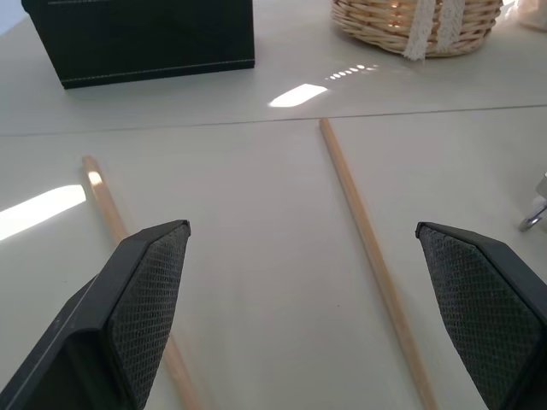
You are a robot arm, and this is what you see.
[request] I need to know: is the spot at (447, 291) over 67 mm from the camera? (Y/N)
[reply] Y
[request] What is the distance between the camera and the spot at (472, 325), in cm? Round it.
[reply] About 7 cm
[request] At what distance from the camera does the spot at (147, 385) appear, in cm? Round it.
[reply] About 7 cm
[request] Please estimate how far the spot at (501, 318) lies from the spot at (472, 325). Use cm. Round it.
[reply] About 1 cm
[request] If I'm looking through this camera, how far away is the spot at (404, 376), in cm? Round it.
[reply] About 14 cm
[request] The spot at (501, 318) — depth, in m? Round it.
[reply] About 0.07 m
